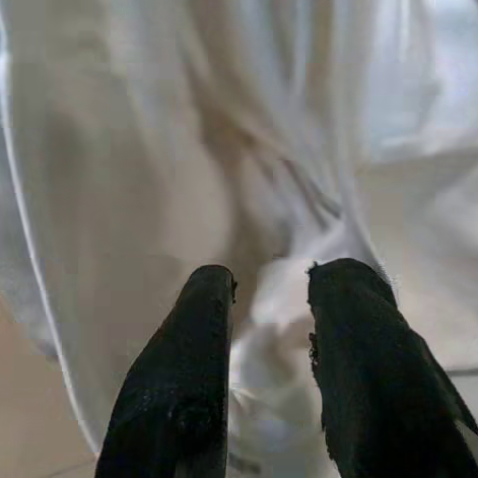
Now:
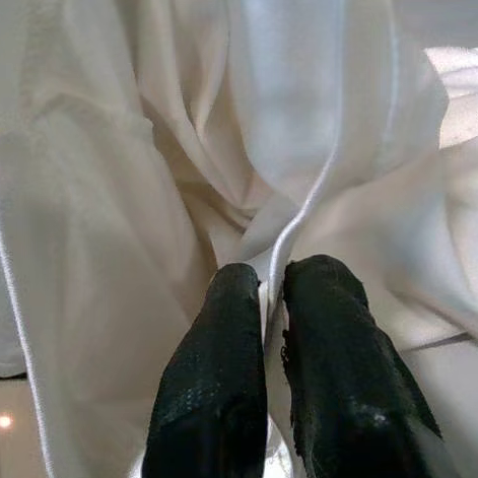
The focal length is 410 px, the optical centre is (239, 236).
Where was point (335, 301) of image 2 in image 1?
on the gripper
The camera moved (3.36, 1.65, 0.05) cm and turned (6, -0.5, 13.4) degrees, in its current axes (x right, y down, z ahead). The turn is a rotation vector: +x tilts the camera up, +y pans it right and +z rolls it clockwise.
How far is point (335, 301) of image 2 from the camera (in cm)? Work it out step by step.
In image 1: it moves with the camera, so can't triangulate
Estimated depth ≈ 7.3 cm
